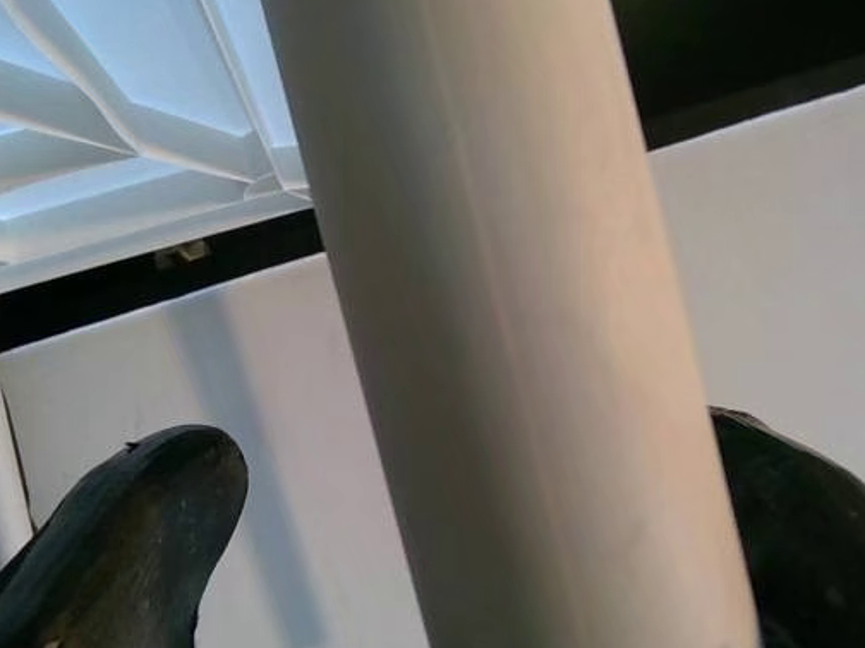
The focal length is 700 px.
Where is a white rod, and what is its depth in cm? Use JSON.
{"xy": [462, 105], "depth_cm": 6.0}
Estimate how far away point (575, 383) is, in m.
0.059
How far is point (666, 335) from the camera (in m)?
0.064
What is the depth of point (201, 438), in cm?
9.1
